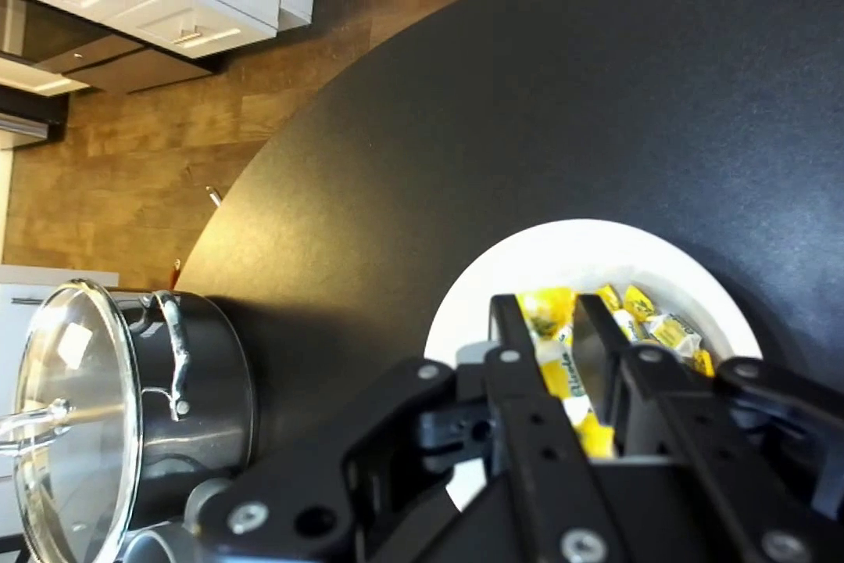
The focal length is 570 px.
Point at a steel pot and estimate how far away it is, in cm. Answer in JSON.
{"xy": [128, 427], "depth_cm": 42.2}
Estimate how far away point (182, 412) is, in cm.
44.7
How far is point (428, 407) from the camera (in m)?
0.114
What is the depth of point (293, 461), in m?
0.094
